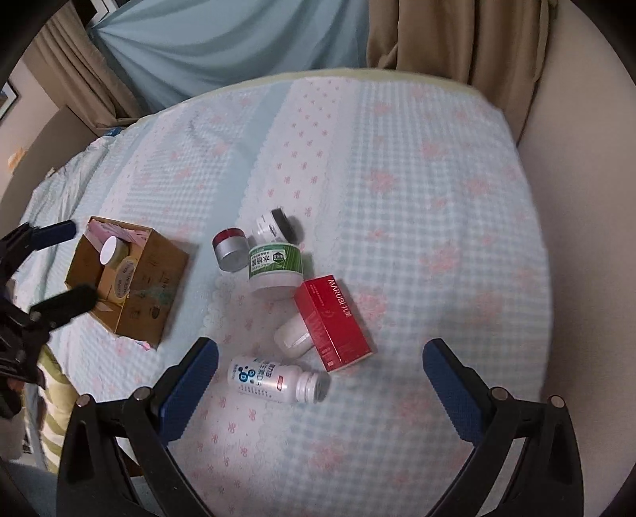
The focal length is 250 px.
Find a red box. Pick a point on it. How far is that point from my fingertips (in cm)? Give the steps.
Where the fingertips would meet: pixel (319, 335), depth: about 12.9 cm
Red box: pixel (332, 322), depth: about 27.4 cm
Forward = object depth - fingertip depth = 27.4 - 12.9 = 14.5 cm
Right of the fingertips: about 1.6 cm
Down from the fingertips: about 2.6 cm
Distance = sqrt(forward^2 + right^2 + down^2) = sqrt(14.5^2 + 1.6^2 + 2.6^2) = 14.8 cm
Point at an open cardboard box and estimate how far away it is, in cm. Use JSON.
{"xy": [135, 278], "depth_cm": 28.9}
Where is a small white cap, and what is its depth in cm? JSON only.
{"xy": [292, 338], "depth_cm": 30.2}
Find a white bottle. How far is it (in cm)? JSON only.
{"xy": [272, 380], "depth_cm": 26.2}
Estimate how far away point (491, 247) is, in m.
0.302
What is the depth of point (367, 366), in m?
0.287
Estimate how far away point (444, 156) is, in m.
0.368
